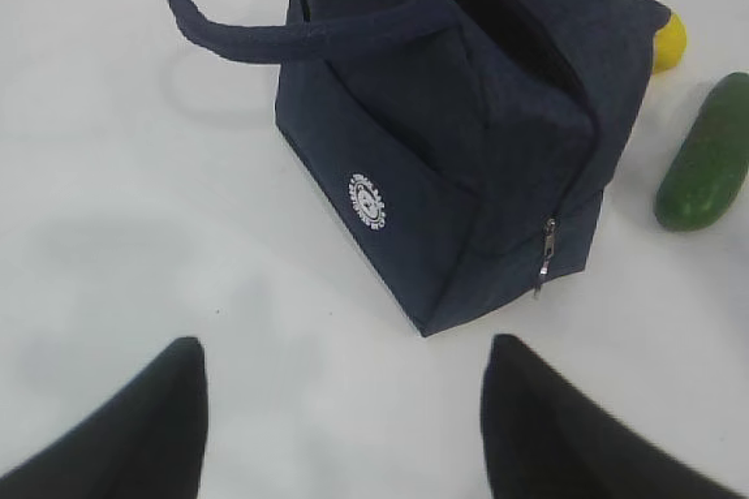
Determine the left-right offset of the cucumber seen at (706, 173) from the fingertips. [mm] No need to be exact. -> right by 201 mm
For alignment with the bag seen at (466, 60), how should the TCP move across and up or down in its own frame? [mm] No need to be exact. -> right by 43 mm; up by 45 mm
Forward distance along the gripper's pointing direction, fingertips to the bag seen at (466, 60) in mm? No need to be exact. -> around 128 mm
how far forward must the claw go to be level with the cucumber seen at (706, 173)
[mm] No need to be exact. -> around 242 mm
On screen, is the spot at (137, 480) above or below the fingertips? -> below
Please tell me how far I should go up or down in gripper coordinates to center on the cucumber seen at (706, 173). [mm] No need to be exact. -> down by 31 mm
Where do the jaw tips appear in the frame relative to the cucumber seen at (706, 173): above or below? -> below
